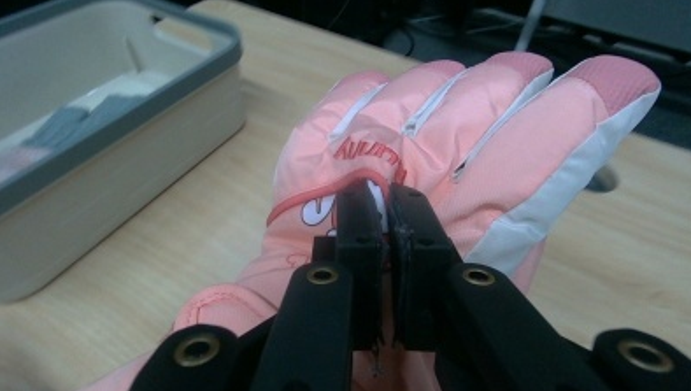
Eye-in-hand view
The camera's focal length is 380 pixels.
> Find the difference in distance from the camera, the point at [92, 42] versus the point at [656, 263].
0.095 meters
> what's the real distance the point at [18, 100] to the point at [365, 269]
0.421 meters
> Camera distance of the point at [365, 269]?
0.077 meters
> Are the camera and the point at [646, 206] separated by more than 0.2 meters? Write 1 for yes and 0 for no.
1
